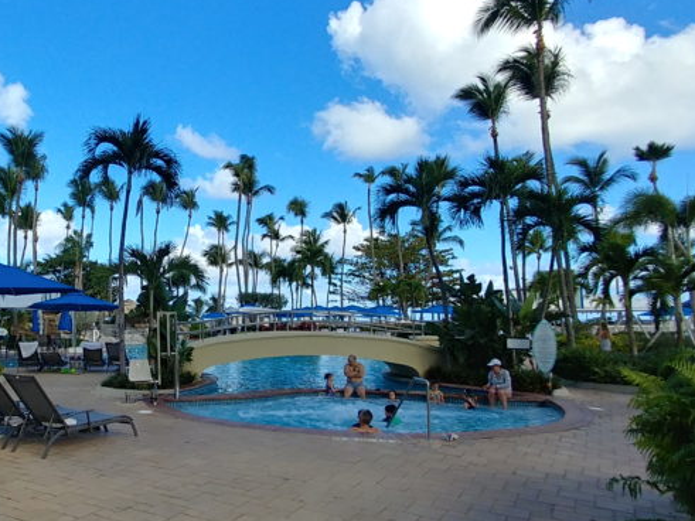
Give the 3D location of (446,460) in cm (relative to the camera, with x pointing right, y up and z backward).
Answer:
(111, -246, -821)

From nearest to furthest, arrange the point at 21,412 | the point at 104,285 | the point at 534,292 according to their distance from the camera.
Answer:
the point at 21,412, the point at 534,292, the point at 104,285

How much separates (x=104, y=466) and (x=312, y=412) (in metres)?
8.42

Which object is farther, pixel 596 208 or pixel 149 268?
pixel 596 208

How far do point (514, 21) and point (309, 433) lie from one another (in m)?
20.6

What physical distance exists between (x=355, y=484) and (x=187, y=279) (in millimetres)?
28530

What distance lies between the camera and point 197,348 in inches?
749

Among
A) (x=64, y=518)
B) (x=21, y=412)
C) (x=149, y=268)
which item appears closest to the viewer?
(x=64, y=518)

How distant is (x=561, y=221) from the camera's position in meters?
19.2

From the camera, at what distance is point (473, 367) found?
62.7ft

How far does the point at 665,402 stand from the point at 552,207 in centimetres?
1527

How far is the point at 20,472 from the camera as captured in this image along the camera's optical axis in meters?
6.37

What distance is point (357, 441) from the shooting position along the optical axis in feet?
29.8

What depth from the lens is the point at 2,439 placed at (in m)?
7.77

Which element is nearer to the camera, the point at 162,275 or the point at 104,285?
the point at 162,275

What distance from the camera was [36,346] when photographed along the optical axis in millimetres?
20813

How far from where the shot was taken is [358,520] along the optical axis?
18.3ft

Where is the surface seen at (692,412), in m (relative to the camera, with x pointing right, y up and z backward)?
(1.75, -0.81, -3.85)

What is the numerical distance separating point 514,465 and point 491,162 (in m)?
13.5

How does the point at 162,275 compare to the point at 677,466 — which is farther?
the point at 162,275

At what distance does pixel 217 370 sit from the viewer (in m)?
28.7

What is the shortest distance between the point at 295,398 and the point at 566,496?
33.0ft

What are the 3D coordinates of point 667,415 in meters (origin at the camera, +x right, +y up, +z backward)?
(1.86, -0.94, -4.37)
